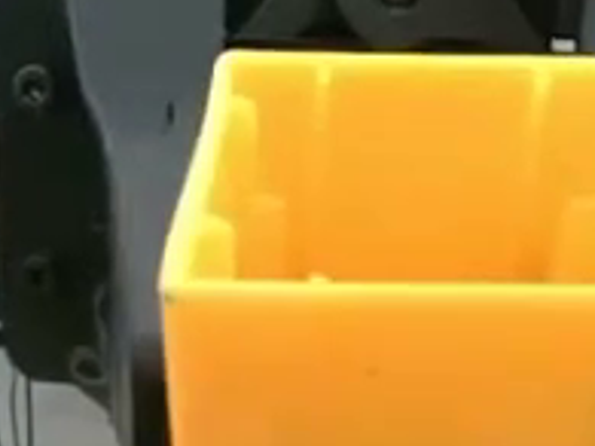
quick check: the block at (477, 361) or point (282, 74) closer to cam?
The block at (477, 361)
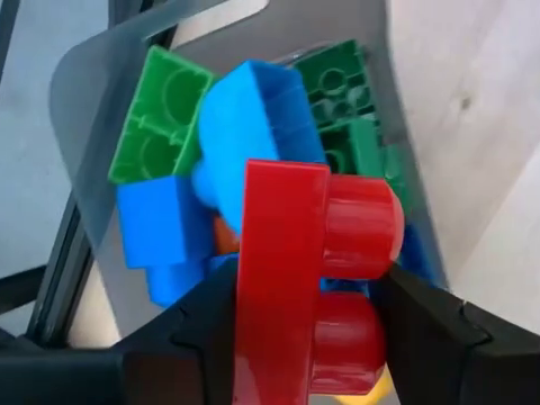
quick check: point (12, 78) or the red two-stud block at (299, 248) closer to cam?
The red two-stud block at (299, 248)
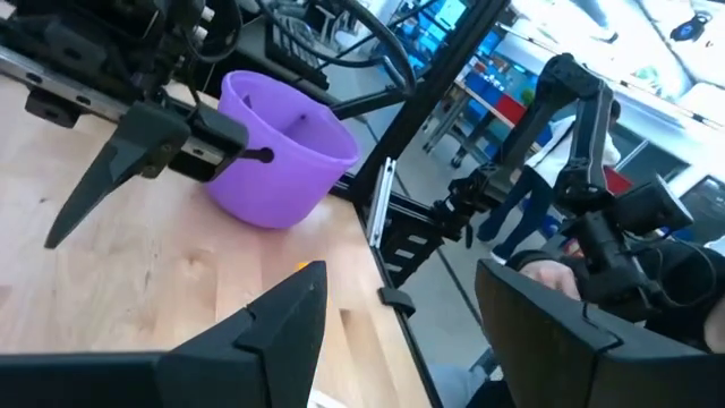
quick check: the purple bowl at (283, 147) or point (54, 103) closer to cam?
Point (54, 103)
